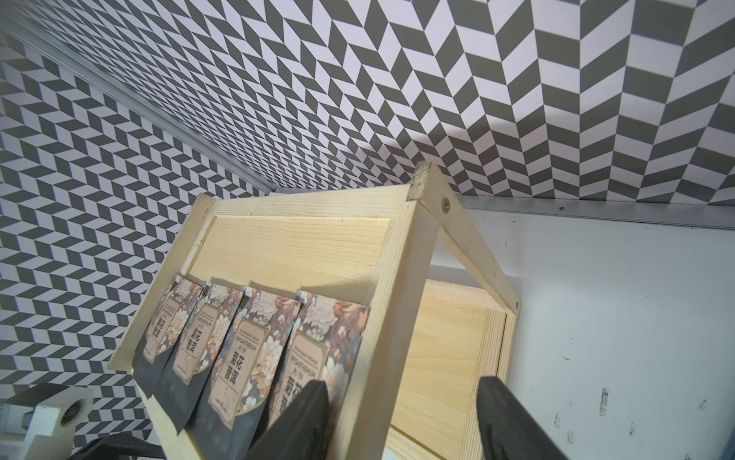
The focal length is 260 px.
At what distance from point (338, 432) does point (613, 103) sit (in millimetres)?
276

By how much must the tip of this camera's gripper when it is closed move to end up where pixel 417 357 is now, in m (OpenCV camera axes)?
(0.039, 0.076, 0.200)

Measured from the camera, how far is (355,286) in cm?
13.3

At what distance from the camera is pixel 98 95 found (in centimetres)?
53.4

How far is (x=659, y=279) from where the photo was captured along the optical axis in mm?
232

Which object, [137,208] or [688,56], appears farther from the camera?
[137,208]

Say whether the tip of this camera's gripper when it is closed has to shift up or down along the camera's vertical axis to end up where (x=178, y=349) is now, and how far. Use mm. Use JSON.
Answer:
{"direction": "down", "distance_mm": 30}

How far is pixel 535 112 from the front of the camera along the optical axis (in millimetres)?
235

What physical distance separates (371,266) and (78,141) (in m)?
0.75

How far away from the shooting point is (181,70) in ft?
1.31

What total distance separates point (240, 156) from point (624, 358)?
2.560 ft

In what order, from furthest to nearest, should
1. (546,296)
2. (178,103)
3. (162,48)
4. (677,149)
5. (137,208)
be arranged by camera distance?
1. (137,208)
2. (178,103)
3. (162,48)
4. (546,296)
5. (677,149)

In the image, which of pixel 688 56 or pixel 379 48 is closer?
pixel 688 56

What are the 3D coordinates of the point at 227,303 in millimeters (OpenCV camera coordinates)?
(-114, 44, 188)

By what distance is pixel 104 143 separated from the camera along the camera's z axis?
0.55 metres

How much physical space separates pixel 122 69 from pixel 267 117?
318 millimetres

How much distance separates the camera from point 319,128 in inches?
15.74

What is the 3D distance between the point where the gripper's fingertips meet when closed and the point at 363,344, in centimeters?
1.6

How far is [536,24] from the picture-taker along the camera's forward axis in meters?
0.18

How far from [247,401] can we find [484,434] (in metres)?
0.12

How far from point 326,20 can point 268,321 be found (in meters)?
0.24

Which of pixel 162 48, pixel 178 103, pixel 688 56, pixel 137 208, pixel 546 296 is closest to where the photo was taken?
pixel 688 56

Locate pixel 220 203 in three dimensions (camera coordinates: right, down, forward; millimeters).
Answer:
(-181, -37, 285)

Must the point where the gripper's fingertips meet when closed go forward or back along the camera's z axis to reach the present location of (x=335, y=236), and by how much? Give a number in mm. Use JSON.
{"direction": "forward", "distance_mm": 65}

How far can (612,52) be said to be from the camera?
17.2cm

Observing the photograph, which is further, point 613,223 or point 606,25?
point 613,223

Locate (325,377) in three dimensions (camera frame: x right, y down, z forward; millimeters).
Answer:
(-23, 51, 102)
